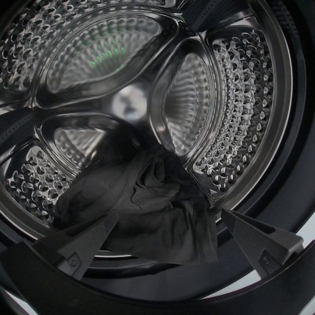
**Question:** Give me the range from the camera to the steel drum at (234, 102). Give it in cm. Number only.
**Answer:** 21.4

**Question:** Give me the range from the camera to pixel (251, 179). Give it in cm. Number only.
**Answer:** 10.4

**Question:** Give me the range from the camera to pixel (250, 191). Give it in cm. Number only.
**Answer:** 9.9

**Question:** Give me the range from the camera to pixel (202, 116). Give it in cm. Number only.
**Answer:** 31.5

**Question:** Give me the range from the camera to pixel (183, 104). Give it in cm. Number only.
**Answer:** 26.7

